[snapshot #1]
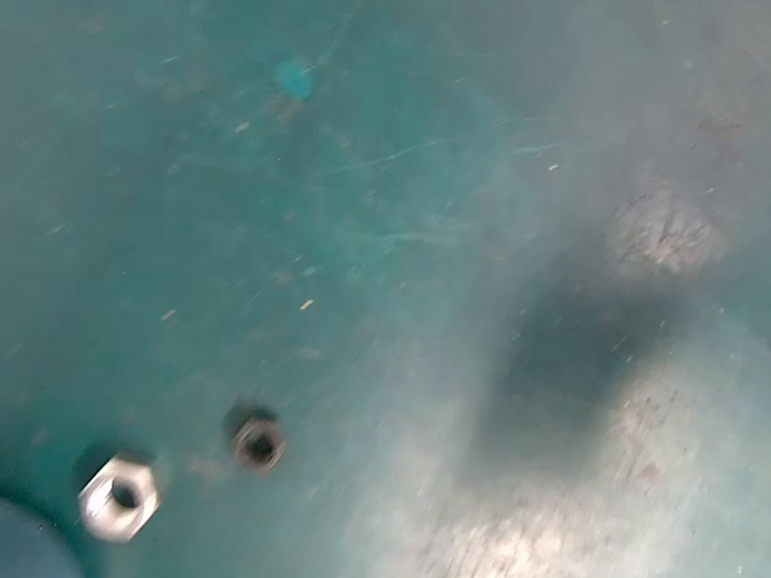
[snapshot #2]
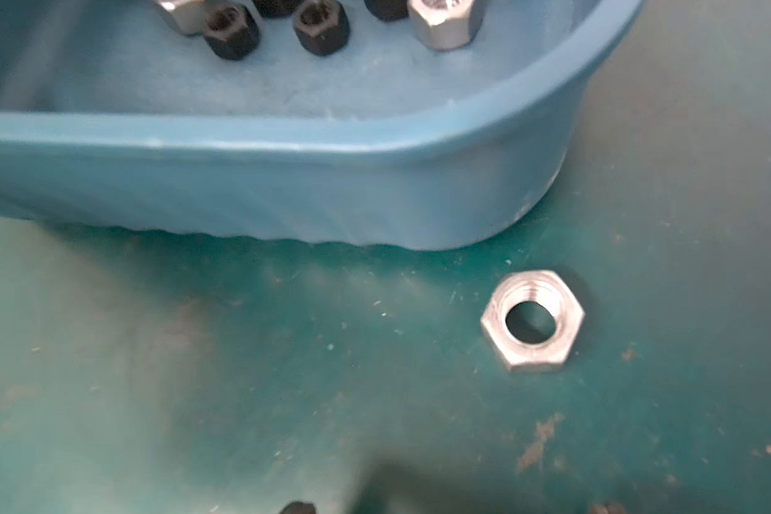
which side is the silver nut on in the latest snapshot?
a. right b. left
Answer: a
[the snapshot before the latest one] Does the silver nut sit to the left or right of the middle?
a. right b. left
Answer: b
